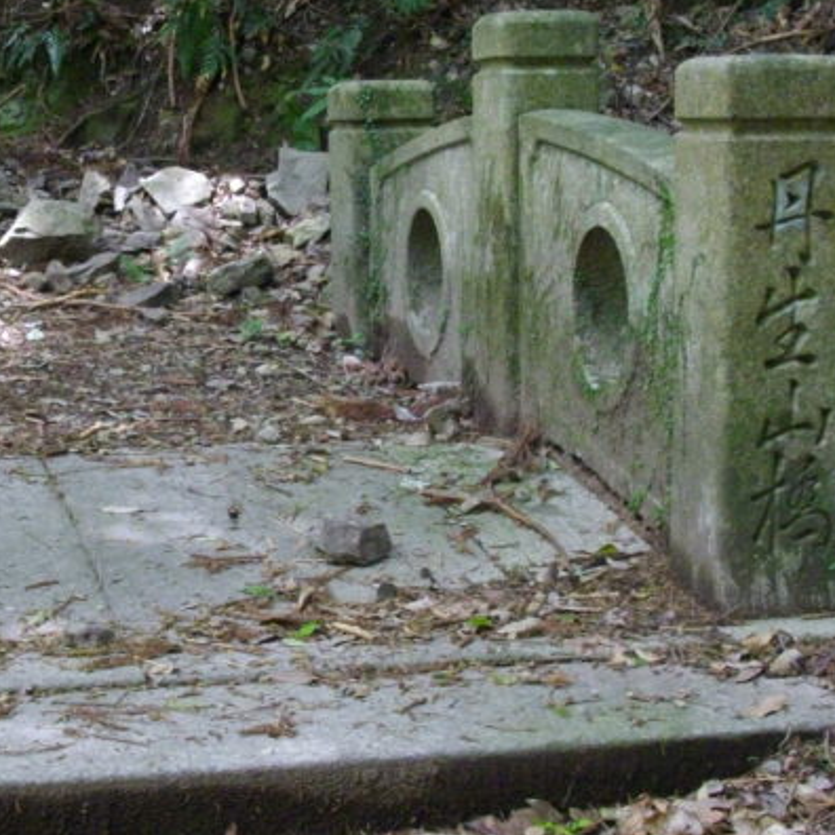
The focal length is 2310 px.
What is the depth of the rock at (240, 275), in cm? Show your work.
Opposite edges: (205, 286), (276, 266)
Real span ~ 21.5 cm
Apparent span = sqrt((276 - 205)**2 + (286 - 266)**2) = 74 px
Depth = focal length * real span / apparent span = 2310 * 21.5 / 74 = 671.1 cm
